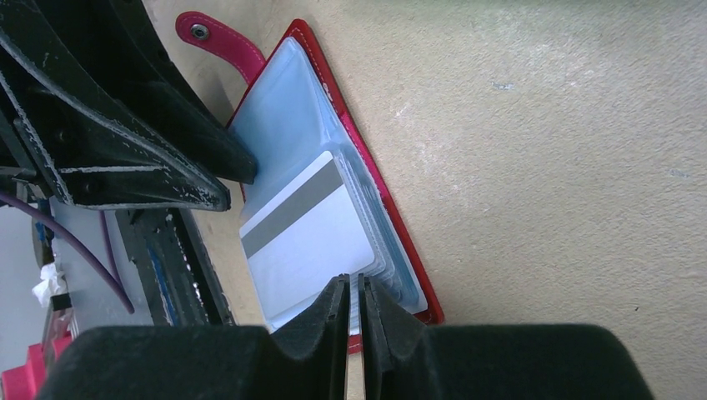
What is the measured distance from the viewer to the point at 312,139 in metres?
0.17

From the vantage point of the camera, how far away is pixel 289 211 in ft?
0.59

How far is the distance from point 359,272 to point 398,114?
0.07 metres

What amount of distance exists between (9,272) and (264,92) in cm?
294.6

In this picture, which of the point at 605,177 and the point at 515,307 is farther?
the point at 515,307

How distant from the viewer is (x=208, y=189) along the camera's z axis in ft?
0.60

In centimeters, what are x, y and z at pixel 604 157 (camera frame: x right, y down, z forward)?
(7.2, -1.4, 10.5)

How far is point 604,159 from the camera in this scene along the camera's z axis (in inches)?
4.12

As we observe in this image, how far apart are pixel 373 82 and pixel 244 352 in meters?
0.14

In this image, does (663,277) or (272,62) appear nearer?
(663,277)

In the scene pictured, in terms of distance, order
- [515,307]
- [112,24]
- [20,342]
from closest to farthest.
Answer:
[515,307], [112,24], [20,342]

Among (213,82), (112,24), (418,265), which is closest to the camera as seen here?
(418,265)

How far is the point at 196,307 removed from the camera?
0.987 feet

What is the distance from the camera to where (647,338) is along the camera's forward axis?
102mm

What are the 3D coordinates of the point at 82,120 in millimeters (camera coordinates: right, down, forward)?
(-134, -41, 173)

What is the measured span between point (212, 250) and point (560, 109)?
0.25 metres

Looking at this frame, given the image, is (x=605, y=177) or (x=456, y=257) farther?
(x=456, y=257)

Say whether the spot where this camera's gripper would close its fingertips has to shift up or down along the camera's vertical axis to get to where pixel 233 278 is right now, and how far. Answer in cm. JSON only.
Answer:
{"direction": "down", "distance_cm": 2.7}

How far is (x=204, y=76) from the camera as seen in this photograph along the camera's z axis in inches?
10.31

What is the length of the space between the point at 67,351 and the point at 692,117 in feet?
0.43

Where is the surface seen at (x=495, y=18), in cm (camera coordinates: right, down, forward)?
(4.6, -6.3, 12.2)

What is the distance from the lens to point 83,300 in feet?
1.95

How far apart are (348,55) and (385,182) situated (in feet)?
0.20

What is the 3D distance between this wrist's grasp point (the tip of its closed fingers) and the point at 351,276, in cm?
0.9

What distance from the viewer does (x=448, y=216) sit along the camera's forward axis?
14.1 cm

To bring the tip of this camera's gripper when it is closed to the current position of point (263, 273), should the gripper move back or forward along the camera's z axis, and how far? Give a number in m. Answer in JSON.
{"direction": "forward", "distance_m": 0.049}

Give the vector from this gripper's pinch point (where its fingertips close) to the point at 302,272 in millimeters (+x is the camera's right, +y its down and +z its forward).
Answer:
(-26, 7, 29)
